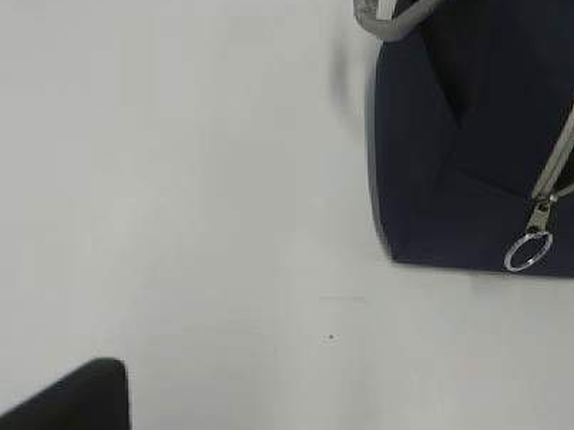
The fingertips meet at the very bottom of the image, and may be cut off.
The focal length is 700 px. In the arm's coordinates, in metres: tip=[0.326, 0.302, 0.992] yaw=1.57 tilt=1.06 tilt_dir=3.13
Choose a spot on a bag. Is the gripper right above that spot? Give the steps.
Bag: pixel (536, 110)
Where the gripper would land: below the image
Offset right in the image ≈ 0.078 m
Offset up in the image ≈ 0.198 m
Image right, in the arm's axes = (cos(yaw), sin(yaw)) = (cos(1.57), sin(1.57)) = (0.001, 1.000)
Image up, in the arm's axes = (-sin(yaw), cos(yaw)) = (-1.000, 0.001)
Move = offset right × image right + offset up × image up = 0.078 × (0.001, 1.000) + 0.198 × (-1.000, 0.001) = (-0.198, 0.078) m
Target = tip + move = (0.326, 0.302) + (-0.198, 0.078) = (0.128, 0.380) m
Distance to move = √((-0.198)² + 0.078²) = 0.213 m
Lined up (within 0.02 m)? 0.213 ≥ 0.02, so no
